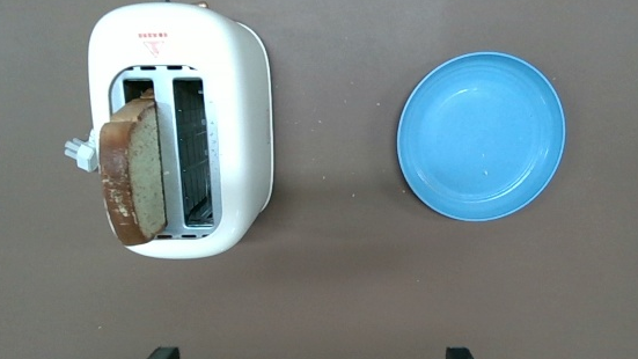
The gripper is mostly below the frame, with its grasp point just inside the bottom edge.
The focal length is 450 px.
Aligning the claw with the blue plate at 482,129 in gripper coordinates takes 17.7 centimeters to the right and 9.8 centimeters up.
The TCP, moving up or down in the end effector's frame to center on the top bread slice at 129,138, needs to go 8.3 centimeters up.
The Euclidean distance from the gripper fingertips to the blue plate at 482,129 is 43.6 centimeters.
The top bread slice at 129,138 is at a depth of 31.8 centimeters.
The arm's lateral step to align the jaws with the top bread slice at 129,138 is 14.2 centimeters to the left.
